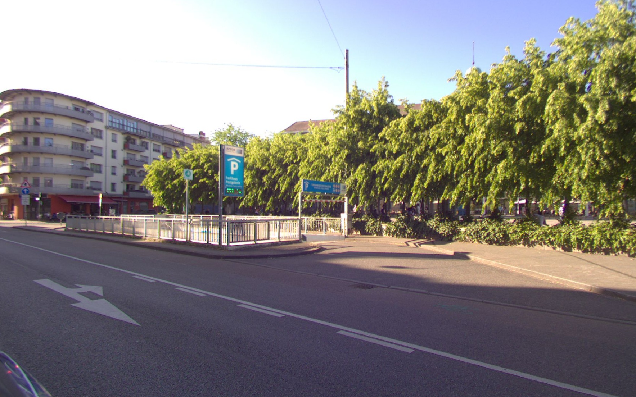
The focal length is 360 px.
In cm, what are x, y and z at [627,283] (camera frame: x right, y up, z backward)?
(620, -167, -727)

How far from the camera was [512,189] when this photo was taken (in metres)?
13.9

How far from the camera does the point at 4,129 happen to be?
50553 millimetres

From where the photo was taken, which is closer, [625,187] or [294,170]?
[625,187]

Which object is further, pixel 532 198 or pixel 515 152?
pixel 532 198

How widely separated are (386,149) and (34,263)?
1536 cm

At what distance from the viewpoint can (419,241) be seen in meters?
16.4

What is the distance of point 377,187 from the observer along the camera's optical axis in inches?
743

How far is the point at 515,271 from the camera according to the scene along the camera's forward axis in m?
9.27

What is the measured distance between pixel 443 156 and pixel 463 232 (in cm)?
335

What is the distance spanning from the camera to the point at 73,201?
172 feet

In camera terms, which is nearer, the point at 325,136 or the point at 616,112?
the point at 616,112

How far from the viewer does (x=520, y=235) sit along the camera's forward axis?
533 inches

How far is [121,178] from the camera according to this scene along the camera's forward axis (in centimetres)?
6342

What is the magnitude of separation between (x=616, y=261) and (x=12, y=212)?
6994 centimetres

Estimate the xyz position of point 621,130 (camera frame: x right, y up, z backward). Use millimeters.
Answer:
(8907, 1936, -10703)

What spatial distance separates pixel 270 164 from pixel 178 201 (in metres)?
13.1

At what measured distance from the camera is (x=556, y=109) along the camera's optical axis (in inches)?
448

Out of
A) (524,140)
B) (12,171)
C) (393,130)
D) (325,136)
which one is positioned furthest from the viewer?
(12,171)

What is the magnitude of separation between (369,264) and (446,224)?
23.2ft

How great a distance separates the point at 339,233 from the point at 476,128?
1150 centimetres

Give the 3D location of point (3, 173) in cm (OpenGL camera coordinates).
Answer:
(-4463, 338, -5035)

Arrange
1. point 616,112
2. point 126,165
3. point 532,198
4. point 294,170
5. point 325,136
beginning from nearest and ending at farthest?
1. point 616,112
2. point 532,198
3. point 325,136
4. point 294,170
5. point 126,165
